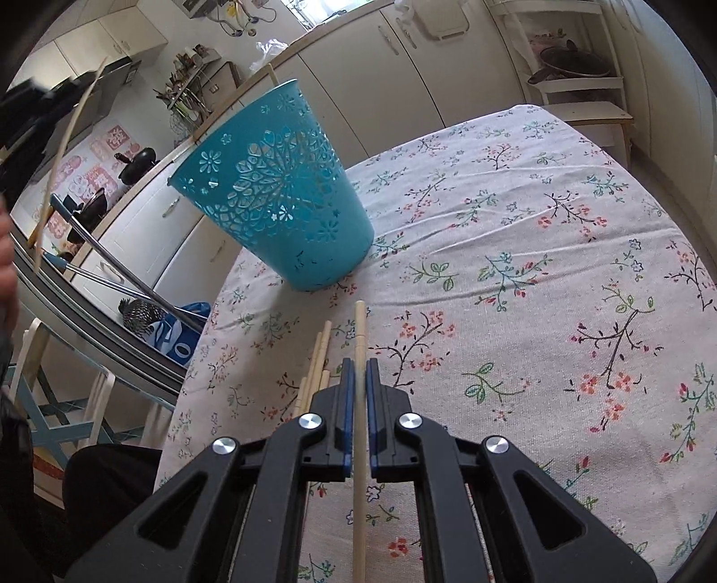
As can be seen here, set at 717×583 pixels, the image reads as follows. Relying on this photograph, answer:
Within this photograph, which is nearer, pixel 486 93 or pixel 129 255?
pixel 486 93

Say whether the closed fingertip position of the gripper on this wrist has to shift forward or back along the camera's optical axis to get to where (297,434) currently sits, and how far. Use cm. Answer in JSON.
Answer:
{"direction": "back", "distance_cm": 6.0}

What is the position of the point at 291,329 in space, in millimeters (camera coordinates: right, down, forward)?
(-60, 25, 235)

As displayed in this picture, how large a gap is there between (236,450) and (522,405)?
122 mm

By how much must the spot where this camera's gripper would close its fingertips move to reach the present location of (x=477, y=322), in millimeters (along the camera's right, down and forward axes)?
(67, -24, 21)

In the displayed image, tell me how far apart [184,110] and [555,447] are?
2210 mm

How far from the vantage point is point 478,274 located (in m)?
0.17

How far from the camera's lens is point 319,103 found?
3.102ft

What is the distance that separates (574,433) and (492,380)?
0.175 feet

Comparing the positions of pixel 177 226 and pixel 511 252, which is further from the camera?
pixel 177 226

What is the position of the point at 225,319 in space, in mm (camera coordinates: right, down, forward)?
(-166, 23, 311)

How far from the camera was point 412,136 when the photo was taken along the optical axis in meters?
1.01

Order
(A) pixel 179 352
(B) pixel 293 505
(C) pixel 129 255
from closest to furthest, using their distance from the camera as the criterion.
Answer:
(B) pixel 293 505
(A) pixel 179 352
(C) pixel 129 255

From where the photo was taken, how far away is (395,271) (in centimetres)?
21.2

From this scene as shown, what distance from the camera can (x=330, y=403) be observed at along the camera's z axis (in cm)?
8.9

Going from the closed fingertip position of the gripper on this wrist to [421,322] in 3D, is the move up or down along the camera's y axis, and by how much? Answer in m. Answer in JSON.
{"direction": "up", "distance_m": 0.023}

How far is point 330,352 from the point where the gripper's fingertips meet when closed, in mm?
71

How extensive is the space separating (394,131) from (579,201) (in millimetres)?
1076

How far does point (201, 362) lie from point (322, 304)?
0.18 meters

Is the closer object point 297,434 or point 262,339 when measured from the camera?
point 297,434

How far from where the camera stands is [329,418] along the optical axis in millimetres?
82

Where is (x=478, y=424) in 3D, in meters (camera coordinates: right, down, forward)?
(0.058, 0.060, 0.116)

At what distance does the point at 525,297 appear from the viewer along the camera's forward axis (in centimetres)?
14.1

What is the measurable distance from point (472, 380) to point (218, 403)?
0.730ft

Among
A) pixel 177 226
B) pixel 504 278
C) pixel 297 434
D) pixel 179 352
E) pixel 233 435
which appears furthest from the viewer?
pixel 177 226

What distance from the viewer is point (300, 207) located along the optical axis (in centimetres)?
18.9

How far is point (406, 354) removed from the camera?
0.16 metres
